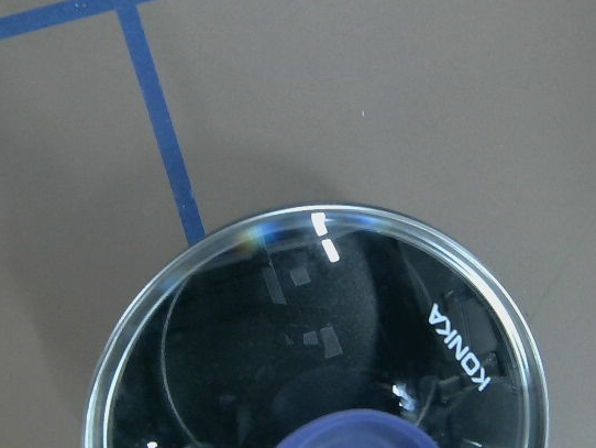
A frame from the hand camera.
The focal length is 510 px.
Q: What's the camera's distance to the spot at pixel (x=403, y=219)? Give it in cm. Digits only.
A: 21
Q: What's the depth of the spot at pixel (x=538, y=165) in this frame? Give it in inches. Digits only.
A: 11
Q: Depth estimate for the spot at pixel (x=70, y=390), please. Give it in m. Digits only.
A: 0.27
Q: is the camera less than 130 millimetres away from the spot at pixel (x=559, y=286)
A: No
